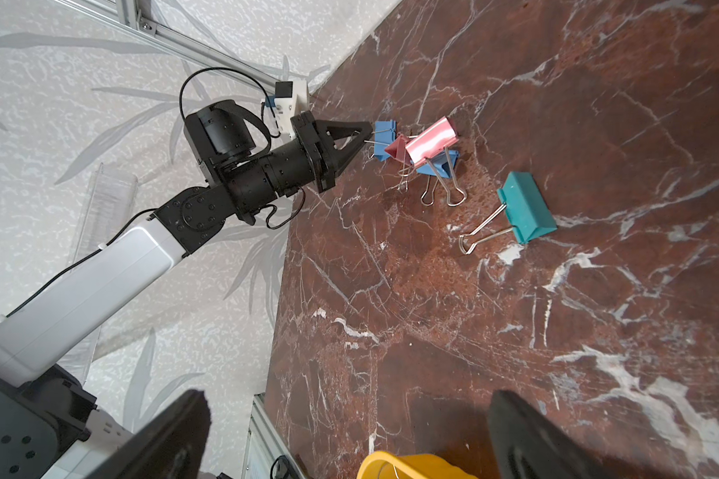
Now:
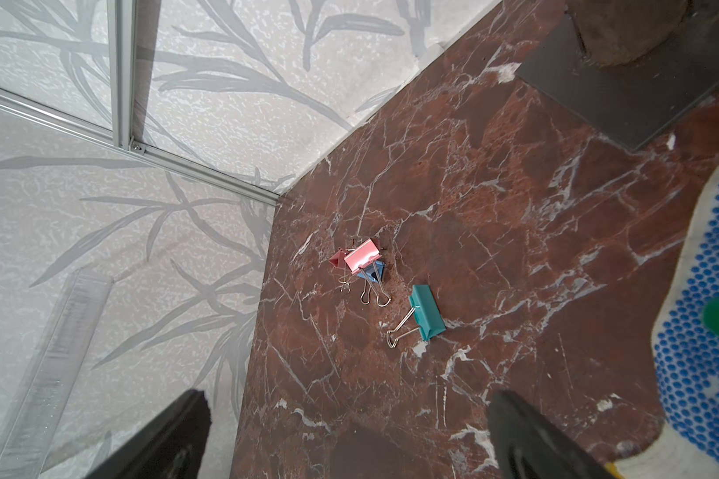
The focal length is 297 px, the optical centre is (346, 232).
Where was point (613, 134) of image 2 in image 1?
out of view
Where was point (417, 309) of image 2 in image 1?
[511, 205]
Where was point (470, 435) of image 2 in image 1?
[589, 359]
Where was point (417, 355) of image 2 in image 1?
[506, 262]
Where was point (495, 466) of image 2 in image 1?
[629, 398]
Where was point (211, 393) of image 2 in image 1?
[246, 300]
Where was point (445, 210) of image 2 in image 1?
[569, 66]
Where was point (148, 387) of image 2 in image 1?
[185, 290]
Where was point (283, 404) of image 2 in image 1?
[322, 313]
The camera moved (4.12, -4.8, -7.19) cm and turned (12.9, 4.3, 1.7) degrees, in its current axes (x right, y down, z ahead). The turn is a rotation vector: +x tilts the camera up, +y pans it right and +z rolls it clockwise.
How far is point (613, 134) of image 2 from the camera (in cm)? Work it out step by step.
Same point in image 1: out of view, so can't triangulate
Estimated depth: about 22.4 cm
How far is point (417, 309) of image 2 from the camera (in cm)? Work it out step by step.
Same point in image 1: (511, 205)
Lens distortion: small
With the camera's turn undone = (511, 205) rotated by (-12.9, -4.3, -1.7) degrees = (484, 268)
Shift in x = 484 - 417 = 67 px
Pixels from centre = 484 - 346 = 138 px
Depth = (focal length * move right - pixels from centre * move ahead) / shift = (297 * 4.12 - 138 * (-7.19)) / 67 = (1223.64 - (-992.22)) / 67 = 2215.86 / 67 = 33.1 cm
